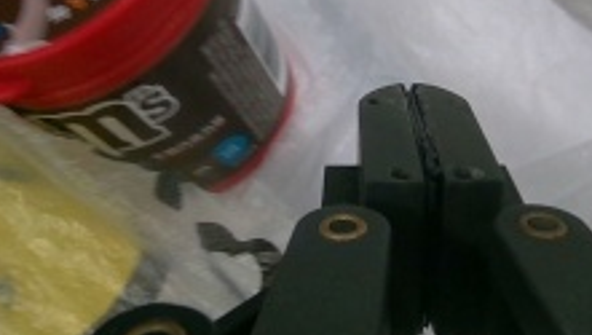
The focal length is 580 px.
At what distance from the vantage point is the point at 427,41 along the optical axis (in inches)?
6.76

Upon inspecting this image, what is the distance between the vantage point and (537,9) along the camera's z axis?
0.167 m

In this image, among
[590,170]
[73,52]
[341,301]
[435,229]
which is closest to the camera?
[341,301]

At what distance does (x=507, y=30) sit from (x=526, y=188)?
0.168 ft

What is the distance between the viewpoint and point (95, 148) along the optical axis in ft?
0.484

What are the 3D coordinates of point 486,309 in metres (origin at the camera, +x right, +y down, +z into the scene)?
(0.025, 0.019, 0.076)

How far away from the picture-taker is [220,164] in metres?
0.161

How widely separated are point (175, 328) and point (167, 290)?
10.8cm

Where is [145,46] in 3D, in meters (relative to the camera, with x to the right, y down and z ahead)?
(-0.030, -0.024, 0.120)

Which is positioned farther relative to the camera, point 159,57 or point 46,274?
point 46,274

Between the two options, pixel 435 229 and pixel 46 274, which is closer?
pixel 435 229

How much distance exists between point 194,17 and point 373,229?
72 mm

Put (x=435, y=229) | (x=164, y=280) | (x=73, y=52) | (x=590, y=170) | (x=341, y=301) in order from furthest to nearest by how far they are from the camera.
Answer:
(x=164, y=280) → (x=590, y=170) → (x=73, y=52) → (x=435, y=229) → (x=341, y=301)

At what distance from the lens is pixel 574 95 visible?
6.02 inches

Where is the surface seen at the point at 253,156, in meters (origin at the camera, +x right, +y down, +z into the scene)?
(-0.011, -0.003, 0.166)

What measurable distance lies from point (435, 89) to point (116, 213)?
10.5cm

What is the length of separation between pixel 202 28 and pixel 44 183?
0.083m

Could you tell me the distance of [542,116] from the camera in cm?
15.3

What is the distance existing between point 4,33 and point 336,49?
0.308 feet

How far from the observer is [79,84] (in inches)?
4.73

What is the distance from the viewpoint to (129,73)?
4.83 inches

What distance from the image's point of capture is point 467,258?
0.263 feet

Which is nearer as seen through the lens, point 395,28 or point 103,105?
point 103,105
